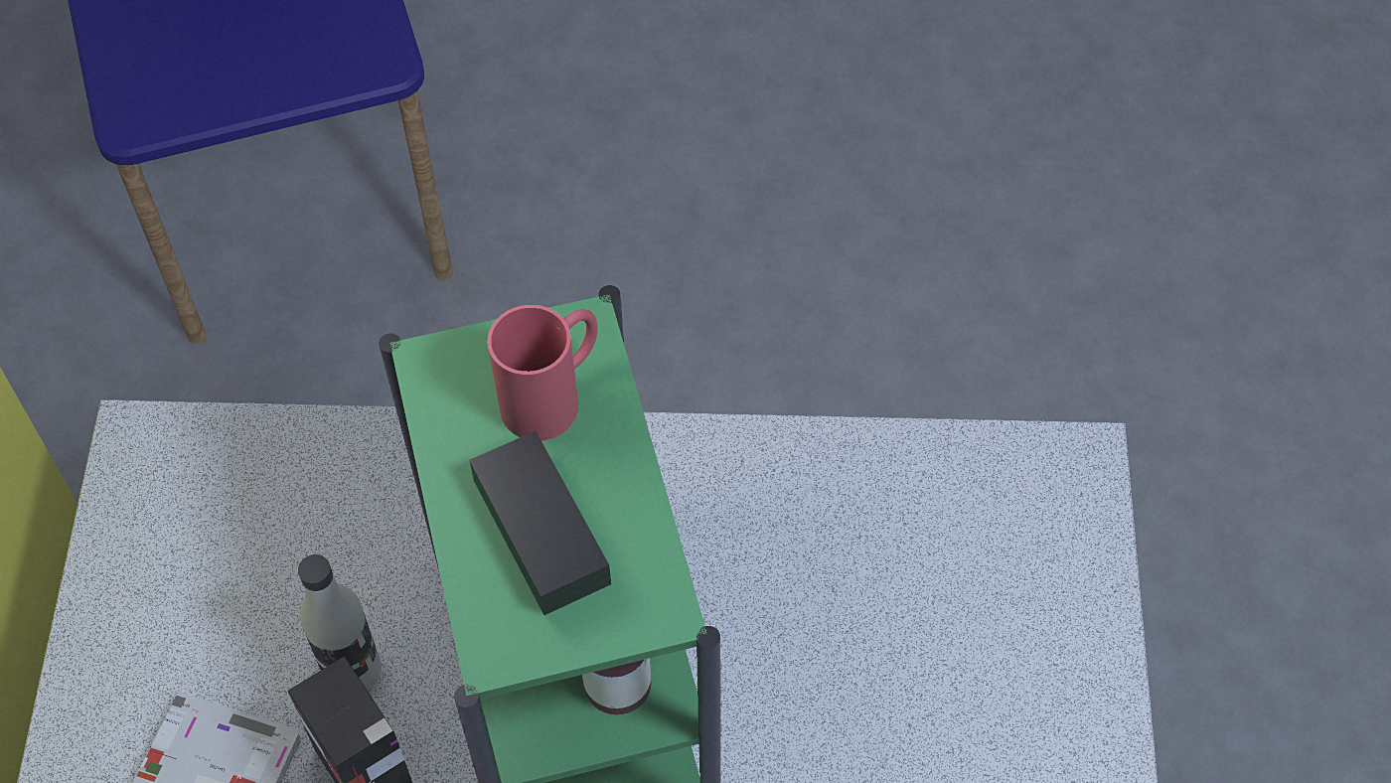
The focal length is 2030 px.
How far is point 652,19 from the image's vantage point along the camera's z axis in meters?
3.36

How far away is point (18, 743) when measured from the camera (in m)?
2.32

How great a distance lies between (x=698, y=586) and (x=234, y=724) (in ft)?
1.62

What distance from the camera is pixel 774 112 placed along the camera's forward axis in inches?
128.07

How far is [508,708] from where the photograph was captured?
5.994 feet

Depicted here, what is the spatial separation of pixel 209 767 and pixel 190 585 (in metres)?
0.21

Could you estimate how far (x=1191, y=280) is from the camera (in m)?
3.07

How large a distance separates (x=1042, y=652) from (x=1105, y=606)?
3.42 inches

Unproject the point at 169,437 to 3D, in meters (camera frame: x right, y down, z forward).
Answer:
(-0.580, 0.051, 2.238)

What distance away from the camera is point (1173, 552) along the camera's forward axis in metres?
2.83

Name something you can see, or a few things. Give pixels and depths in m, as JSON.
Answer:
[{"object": "box", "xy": [348, 727], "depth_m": 1.894}, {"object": "block", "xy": [540, 523], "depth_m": 1.648}]

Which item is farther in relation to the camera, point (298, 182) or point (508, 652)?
point (298, 182)

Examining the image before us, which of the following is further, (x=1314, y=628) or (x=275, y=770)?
(x=1314, y=628)

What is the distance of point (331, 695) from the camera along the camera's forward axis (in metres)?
1.91

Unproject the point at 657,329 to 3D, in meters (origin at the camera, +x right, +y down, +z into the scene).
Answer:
(-0.057, -0.093, 3.038)

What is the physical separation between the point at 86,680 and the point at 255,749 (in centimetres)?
20.5

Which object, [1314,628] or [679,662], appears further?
[1314,628]

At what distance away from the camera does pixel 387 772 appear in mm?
1952
